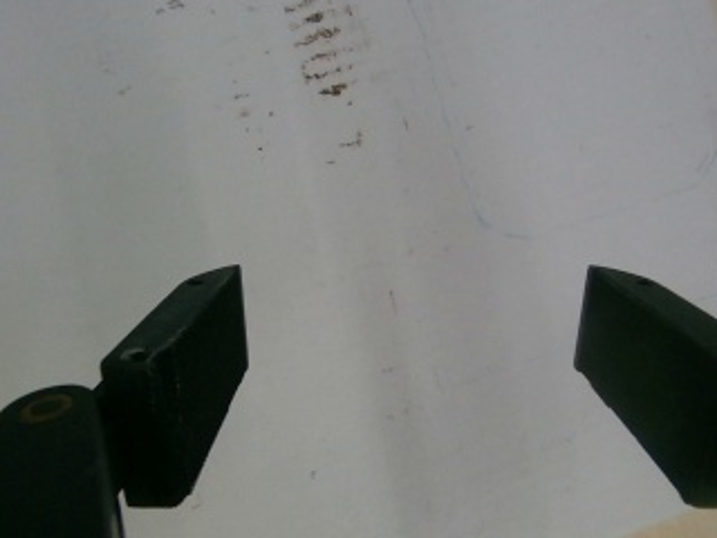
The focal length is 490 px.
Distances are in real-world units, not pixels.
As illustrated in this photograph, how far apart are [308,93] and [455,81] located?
0.299ft

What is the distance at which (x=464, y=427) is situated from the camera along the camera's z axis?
29.0 centimetres

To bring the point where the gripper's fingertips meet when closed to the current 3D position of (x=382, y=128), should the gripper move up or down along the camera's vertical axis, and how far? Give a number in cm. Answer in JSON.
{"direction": "up", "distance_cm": 9.0}

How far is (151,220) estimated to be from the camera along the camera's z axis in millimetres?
275

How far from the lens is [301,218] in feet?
0.933

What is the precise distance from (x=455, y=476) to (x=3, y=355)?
0.262 metres

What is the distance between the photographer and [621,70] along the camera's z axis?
312 millimetres

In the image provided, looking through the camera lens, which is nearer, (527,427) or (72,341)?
(72,341)

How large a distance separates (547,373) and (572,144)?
0.145 m

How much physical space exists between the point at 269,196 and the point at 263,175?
1.2 cm

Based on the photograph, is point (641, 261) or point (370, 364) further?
point (641, 261)

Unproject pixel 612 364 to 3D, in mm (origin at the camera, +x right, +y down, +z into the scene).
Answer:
(48, 18, 92)

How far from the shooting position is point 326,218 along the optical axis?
0.286 metres

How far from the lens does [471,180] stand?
0.297 m

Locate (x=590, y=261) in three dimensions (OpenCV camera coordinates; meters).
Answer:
(0.146, -0.005, 0.303)

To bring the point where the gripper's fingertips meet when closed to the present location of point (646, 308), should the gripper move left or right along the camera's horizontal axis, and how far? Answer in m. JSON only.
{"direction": "right", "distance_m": 0.038}

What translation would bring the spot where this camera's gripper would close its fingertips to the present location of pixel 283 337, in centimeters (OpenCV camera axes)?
(-5.4, 3.3, 16.8)

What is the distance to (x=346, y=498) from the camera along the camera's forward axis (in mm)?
280

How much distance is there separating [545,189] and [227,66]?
0.675 feet

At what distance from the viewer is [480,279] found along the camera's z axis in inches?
11.60

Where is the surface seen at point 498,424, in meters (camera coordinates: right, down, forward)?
(0.085, 0.094, 0.292)

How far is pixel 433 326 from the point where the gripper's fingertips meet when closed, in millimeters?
183

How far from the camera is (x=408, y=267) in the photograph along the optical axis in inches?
11.42

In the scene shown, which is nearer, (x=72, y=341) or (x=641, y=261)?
(x=72, y=341)

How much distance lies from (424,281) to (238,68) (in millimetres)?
166
